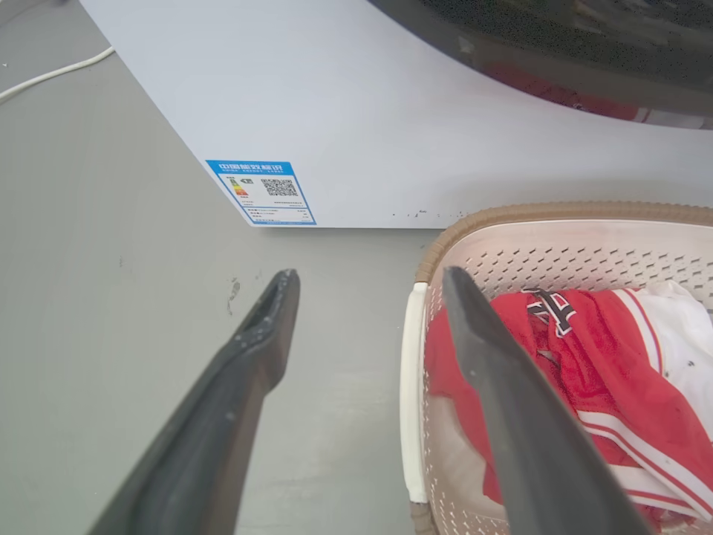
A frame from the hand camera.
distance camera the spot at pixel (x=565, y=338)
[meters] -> Depth: 0.295 m.
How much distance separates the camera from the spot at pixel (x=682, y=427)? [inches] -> Approximately 8.9 in.
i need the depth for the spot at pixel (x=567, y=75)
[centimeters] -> That's 16.2 cm.
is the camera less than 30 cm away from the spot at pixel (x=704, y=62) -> yes
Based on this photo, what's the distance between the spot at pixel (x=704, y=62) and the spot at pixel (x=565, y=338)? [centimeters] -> Roughly 21.3 cm in a straight line.
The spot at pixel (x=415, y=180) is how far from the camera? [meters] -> 0.306 m.
